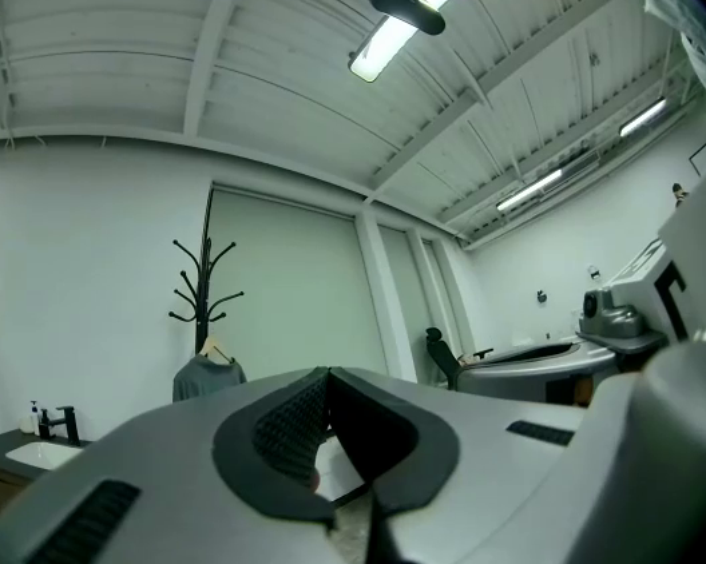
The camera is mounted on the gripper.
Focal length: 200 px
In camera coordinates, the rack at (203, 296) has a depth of 76 cm.
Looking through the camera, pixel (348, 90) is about 119 cm away.
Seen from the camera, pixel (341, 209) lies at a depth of 217 cm.
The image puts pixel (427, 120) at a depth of 157 cm.
